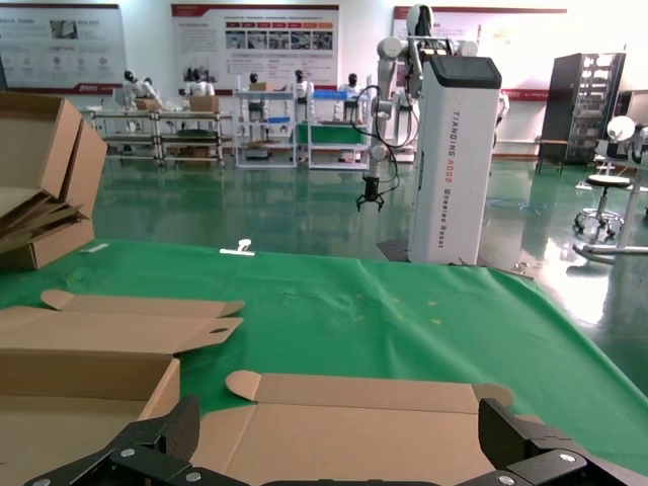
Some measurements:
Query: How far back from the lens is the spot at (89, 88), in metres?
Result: approximately 5.340 m
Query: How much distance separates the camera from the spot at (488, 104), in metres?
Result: approximately 1.380 m
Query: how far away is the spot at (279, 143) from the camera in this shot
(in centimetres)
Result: approximately 519.0 cm
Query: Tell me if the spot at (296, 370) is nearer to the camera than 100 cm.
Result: yes
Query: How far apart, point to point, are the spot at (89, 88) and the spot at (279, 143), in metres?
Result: approximately 2.739 m
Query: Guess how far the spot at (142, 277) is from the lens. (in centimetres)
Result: approximately 69.3 cm
